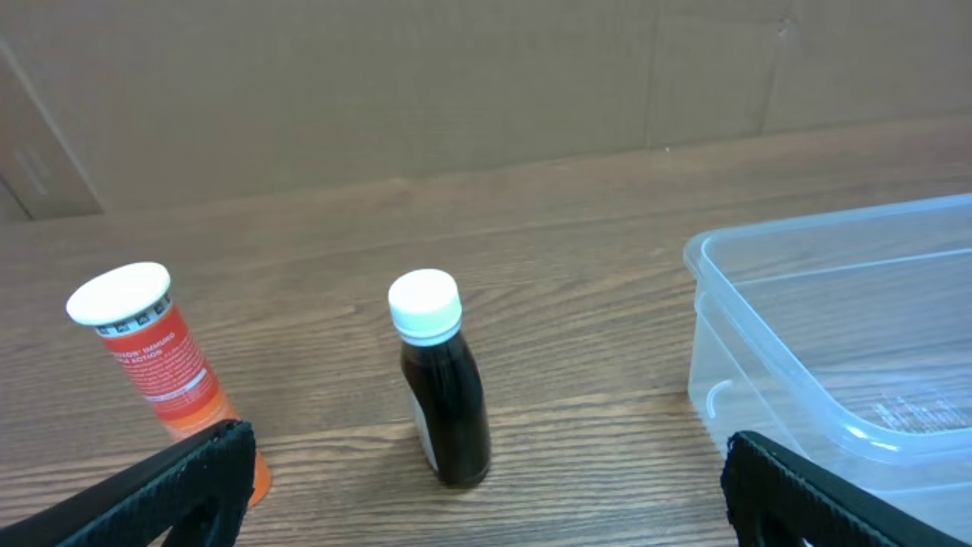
(1) If the orange Redoxon tube were pulled directly toward the white cap seen at 422,294, would it move to the left or right in the image?
Solution: right
(2) If this photo were flipped vertically, would the orange Redoxon tube appear on the right or left side of the gripper?
Solution: left
